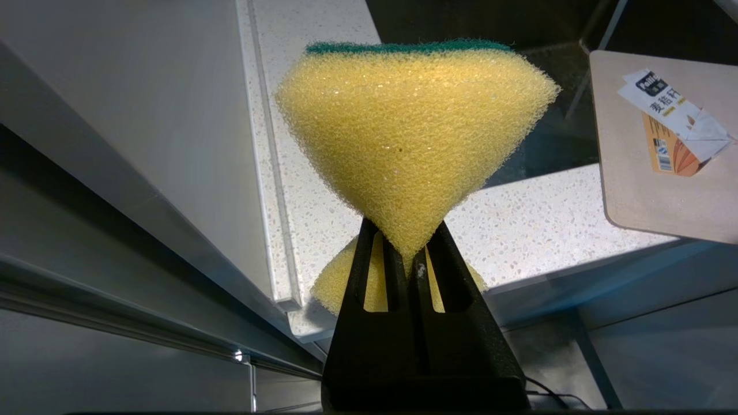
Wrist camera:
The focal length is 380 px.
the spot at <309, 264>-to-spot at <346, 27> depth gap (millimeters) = 135
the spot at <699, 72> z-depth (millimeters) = 447
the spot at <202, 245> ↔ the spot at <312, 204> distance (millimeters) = 200
